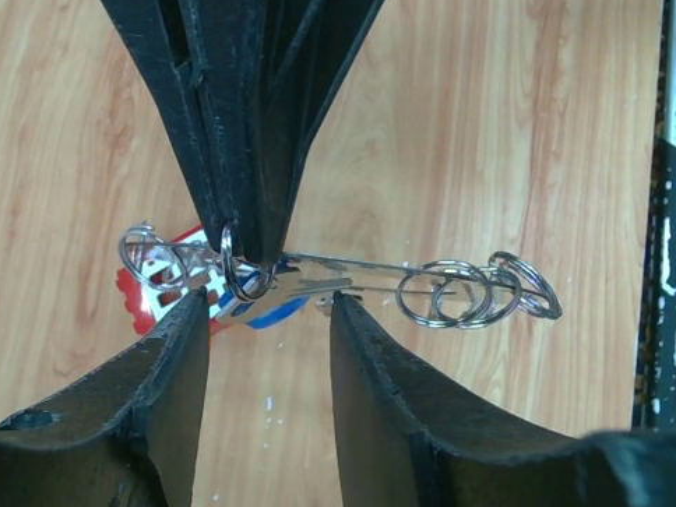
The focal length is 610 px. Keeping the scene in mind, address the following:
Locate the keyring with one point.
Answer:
[475,291]

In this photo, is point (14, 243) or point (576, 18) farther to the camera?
point (14, 243)

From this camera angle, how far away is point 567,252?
38.4cm

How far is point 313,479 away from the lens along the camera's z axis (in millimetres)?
386

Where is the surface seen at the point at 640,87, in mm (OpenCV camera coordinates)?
(187, -104, 393)

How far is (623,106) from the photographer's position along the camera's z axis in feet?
1.29

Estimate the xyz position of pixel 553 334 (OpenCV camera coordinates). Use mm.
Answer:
(128, 48, 378)

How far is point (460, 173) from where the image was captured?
0.40 m

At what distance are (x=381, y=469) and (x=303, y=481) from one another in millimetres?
324

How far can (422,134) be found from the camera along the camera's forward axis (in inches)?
16.13

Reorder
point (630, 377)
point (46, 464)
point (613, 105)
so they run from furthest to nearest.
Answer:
point (613, 105) → point (630, 377) → point (46, 464)

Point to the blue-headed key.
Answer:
[275,306]

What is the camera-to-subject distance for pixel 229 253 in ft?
0.43

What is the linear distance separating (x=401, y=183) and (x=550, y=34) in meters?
0.14

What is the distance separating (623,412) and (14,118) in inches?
19.02

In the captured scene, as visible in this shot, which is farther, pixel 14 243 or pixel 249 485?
pixel 14 243

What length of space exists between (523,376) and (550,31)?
0.734 ft

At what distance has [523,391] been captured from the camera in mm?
375

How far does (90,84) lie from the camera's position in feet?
1.50
